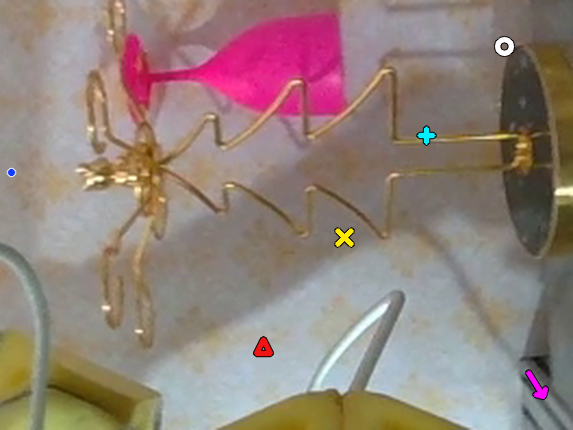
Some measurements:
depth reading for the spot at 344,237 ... 73.8 centimeters
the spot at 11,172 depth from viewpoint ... 73.1 centimeters
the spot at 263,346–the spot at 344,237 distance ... 11.7 centimeters
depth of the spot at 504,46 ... 71.0 centimeters
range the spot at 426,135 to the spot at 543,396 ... 23.2 centimeters
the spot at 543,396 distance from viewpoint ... 68.7 centimeters
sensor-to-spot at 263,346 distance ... 75.4 centimeters
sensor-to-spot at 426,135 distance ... 72.4 centimeters
